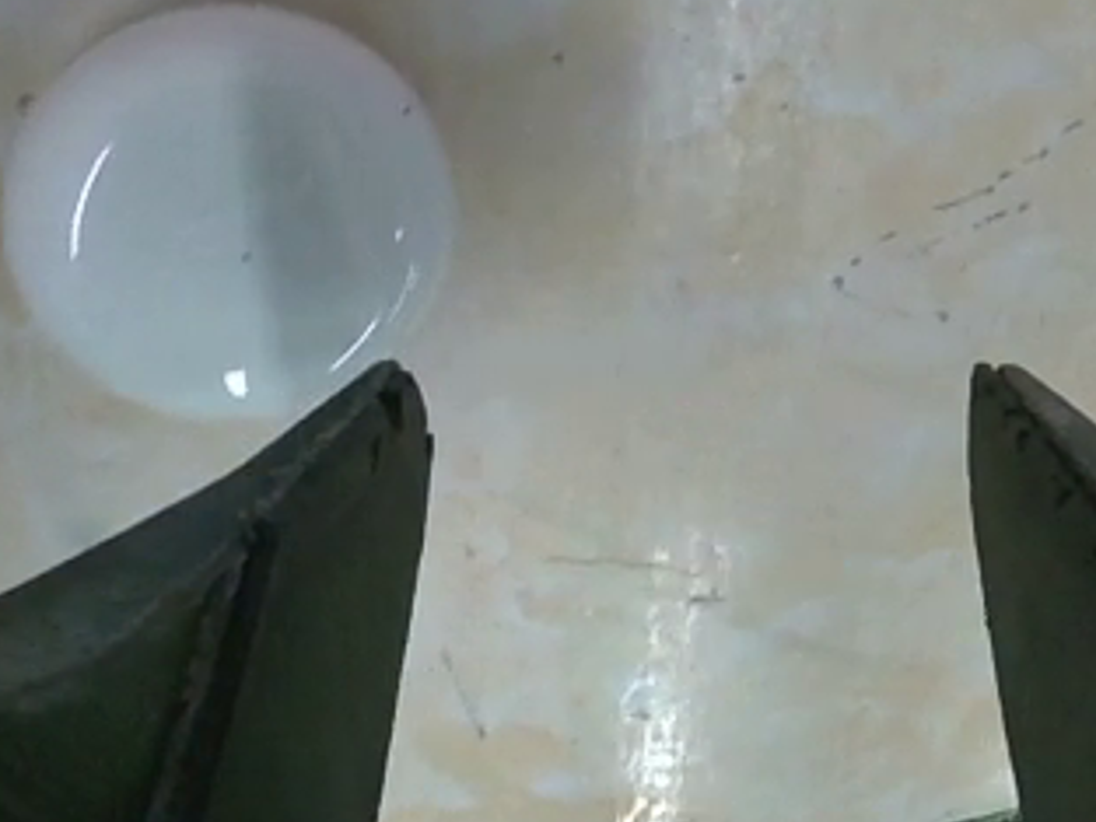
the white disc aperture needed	2in
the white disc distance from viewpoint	7in
